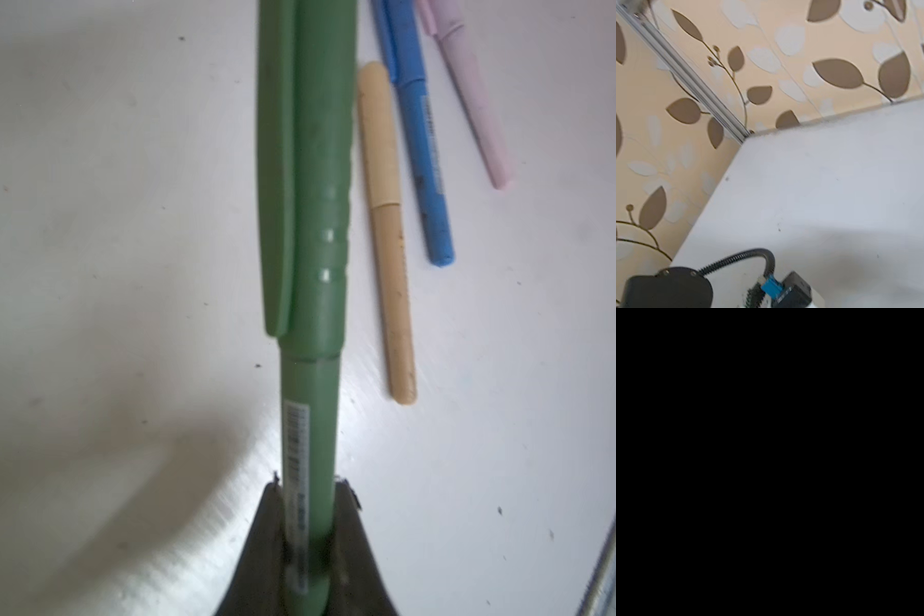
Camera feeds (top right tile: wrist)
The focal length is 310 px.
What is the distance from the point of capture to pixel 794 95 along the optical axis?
0.794 metres

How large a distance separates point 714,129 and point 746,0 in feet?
1.353

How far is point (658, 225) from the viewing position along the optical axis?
858mm

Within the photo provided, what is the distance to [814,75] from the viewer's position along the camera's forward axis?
717 millimetres

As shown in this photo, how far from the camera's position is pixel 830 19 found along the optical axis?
60.1 centimetres

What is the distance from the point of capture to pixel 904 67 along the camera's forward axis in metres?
0.588

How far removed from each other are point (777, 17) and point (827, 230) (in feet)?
1.344

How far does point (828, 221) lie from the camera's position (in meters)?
0.523

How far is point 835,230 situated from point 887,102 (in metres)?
0.312

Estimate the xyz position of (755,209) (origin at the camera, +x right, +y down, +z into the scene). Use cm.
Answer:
(-2.8, 11.9, 70.0)

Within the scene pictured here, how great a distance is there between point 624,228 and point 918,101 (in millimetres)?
729

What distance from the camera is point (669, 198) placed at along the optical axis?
88.7 cm

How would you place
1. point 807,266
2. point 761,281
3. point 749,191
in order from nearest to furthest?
1. point 761,281
2. point 807,266
3. point 749,191

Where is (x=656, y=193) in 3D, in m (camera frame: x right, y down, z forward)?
(-0.293, 0.102, 0.867)

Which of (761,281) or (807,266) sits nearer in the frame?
(761,281)

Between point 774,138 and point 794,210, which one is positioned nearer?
point 794,210

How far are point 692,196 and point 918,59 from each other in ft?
2.214

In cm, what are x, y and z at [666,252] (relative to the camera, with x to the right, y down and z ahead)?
(-27.2, 25.3, 86.5)

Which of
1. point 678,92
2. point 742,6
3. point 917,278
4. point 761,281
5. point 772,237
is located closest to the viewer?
point 761,281

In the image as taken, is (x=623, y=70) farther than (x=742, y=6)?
Yes

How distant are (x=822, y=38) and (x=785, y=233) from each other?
368 mm

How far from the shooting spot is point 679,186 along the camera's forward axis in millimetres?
910

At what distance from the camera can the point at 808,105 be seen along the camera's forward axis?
2.607 feet
